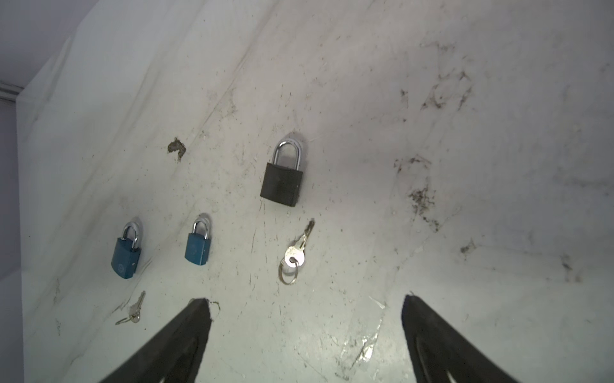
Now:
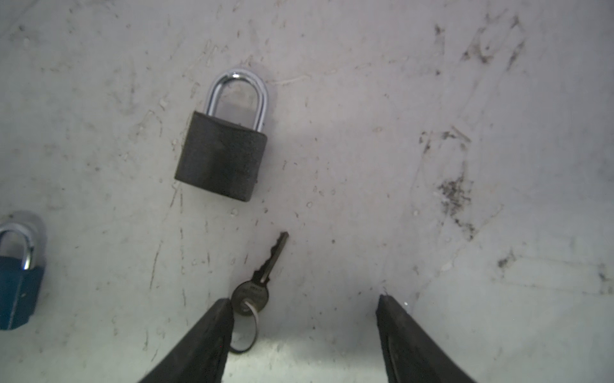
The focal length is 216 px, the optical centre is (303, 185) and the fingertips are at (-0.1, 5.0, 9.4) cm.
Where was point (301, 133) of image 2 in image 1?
[321, 167]
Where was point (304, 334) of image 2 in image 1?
[327, 285]
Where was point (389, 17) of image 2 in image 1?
[370, 91]
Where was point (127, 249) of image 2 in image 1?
[242, 232]
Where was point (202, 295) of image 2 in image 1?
[274, 257]
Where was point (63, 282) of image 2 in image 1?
[217, 247]
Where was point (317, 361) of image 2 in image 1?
[335, 303]
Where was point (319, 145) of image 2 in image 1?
[331, 173]
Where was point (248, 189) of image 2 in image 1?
[294, 200]
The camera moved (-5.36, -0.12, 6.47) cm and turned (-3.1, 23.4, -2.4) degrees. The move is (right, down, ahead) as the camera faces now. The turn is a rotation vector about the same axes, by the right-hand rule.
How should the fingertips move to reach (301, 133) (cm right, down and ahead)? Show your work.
In image 1: (321, 167)
Lens distortion: small
Corrected for the turn = (321, 167) rotated by (3.1, -23.4, 2.4) degrees = (231, 153)
Disparity in x = 231 - 301 = -70 px
Pixels from centre = 231 - 303 = -72 px
Depth = (focal length × move right - pixels from centre × move ahead) / disparity = (216 × (-5.36) - (-72) × 6.47) / (-70) = (-1157.76 - (-465.84)) / (-70) = -691.92 / (-70) = 9.9 cm
Right of the camera ≈ -0.1 cm
Down from the camera ≈ -2.2 cm
Offset = (right, down, depth) - fingertips = (-0.1, -2.2, 9.9) - (-0.1, 5.0, 9.4) = (0.0, -7.2, 0.5) cm
Between the fingers? no
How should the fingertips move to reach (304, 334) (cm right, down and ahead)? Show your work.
In image 1: (327, 285)
Lens distortion: small
Corrected for the turn = (327, 285) rotated by (3.1, -23.4, 2.4) degrees = (233, 274)
Disparity in x = 233 - 304 = -71 px
Pixels from centre = 233 - 303 = -70 px
Depth = (focal length × move right - pixels from centre × move ahead) / disparity = (216 × (-5.36) - (-70) × 6.47) / (-71) = (-1157.76 - (-452.9)) / (-71) = -704.86 / (-71) = 9.9 cm
Right of the camera ≈ 0.0 cm
Down from the camera ≈ 6.5 cm
Offset = (right, down, depth) - fingertips = (0.0, 6.5, 9.9) - (-0.1, 5.0, 9.4) = (0.1, 1.5, 0.5) cm
Between the fingers? maybe
